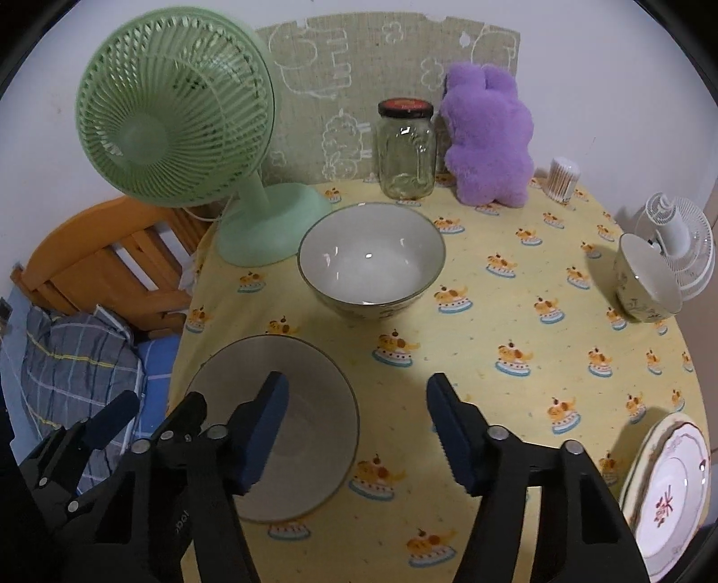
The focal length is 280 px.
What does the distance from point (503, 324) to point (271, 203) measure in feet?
1.102

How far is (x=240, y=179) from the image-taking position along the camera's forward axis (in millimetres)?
224

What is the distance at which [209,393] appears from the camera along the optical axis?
17.4 cm

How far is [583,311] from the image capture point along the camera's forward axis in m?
0.244

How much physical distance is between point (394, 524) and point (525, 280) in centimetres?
28.2

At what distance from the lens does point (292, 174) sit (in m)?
0.415

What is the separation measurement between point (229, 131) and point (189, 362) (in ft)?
0.756

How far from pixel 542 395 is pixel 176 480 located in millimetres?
270

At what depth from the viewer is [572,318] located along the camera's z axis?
0.791ft

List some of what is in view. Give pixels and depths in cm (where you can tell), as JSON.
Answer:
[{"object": "swab holder", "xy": [563, 177], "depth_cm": 32.4}, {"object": "green fan", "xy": [175, 108], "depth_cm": 12.7}, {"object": "deep patterned bowl", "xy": [373, 260], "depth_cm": 27.6}, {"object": "small white fan", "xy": [678, 242]}, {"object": "glass jar", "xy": [406, 148]}, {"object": "purple plush", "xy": [489, 135], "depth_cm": 27.9}]

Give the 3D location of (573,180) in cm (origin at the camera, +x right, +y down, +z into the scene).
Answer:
(36.1, -21.2, 31.8)

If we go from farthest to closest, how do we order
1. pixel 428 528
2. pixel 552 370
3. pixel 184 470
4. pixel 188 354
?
pixel 188 354, pixel 552 370, pixel 428 528, pixel 184 470

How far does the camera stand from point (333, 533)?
161 millimetres

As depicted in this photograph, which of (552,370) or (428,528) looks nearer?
(428,528)

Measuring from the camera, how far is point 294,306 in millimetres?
287

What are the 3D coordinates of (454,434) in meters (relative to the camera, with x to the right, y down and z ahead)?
(0.033, 0.043, 0.082)

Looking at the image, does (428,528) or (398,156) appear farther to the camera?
(398,156)

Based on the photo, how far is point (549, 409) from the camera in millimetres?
195
